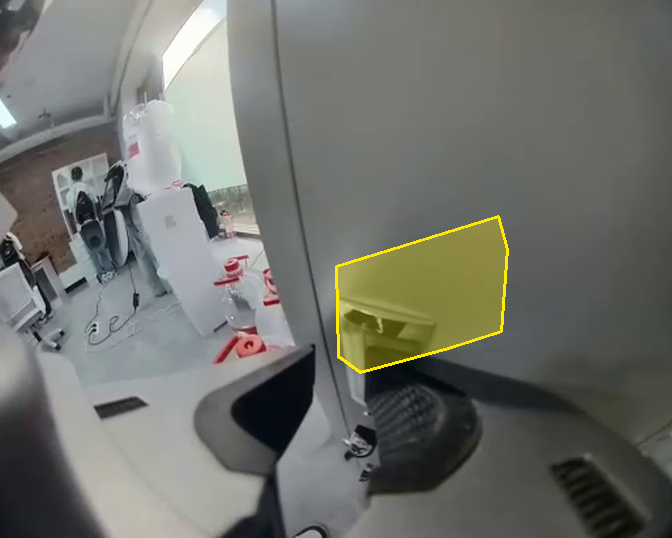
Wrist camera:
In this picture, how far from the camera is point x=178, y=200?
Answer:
~79.0 cm
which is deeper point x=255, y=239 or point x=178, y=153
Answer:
point x=255, y=239
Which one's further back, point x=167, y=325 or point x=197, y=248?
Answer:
point x=167, y=325
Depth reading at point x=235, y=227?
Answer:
~145.4 cm
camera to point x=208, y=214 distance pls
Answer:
~142.1 cm
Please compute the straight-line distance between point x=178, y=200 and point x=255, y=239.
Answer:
~60.8 cm
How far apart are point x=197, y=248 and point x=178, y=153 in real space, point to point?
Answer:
~54.0 cm
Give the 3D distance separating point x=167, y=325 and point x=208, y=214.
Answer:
~91.7 cm
